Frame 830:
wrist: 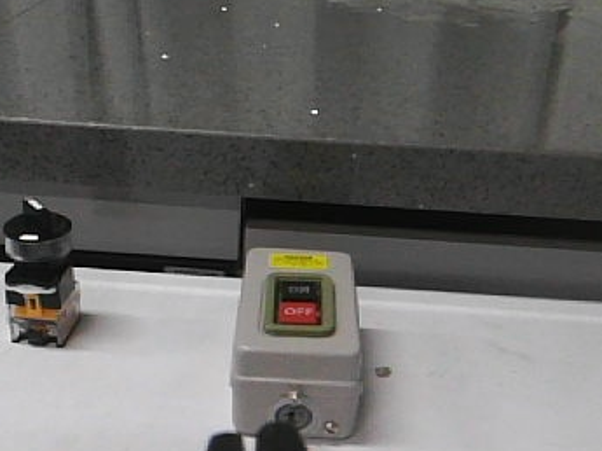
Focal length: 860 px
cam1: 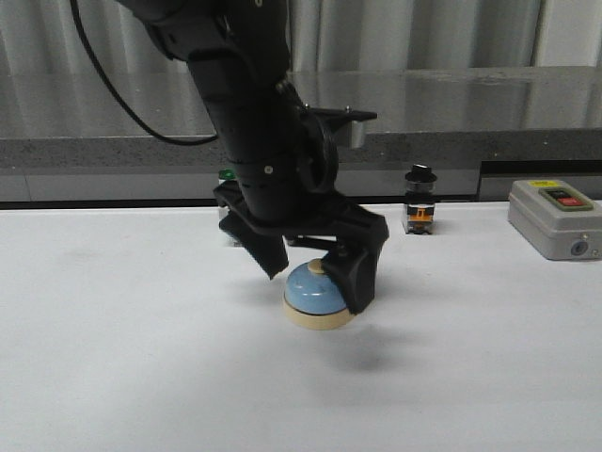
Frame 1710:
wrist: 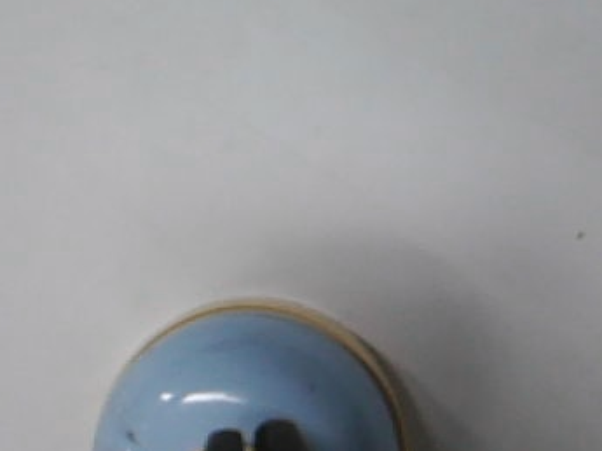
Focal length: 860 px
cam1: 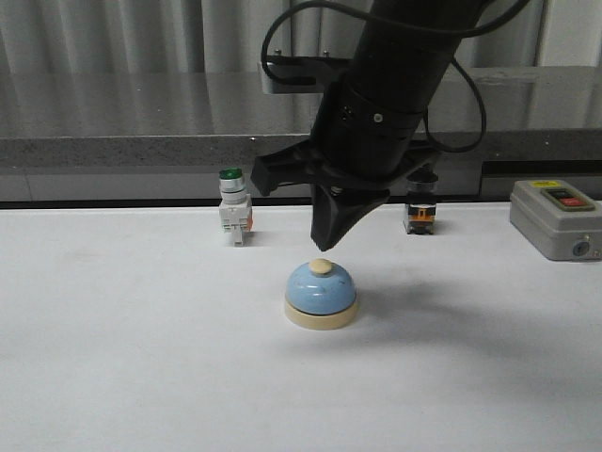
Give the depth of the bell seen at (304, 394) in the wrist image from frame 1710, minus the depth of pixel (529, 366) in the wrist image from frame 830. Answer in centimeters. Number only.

-31.7

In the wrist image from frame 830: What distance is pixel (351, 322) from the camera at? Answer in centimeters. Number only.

39.8

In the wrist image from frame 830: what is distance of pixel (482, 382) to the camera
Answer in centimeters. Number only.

44.8

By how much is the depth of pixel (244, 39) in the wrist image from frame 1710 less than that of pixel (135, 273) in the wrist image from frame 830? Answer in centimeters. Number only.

34.2

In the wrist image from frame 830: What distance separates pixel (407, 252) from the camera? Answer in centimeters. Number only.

53.0

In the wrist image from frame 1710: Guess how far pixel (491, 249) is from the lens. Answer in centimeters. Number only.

18.4

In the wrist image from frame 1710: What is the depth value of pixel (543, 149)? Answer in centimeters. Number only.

18.5

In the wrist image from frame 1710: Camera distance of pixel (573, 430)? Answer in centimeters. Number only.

18.1

